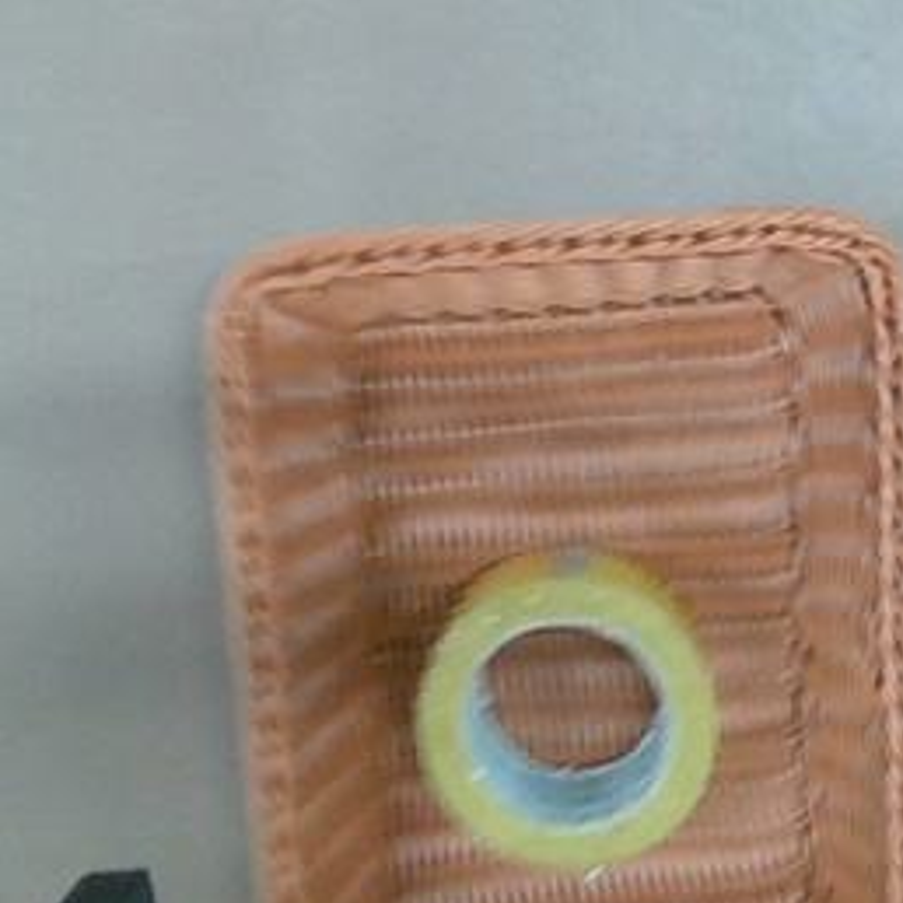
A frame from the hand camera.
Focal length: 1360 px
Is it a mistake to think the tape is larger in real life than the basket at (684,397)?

yes

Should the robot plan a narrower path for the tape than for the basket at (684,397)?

yes

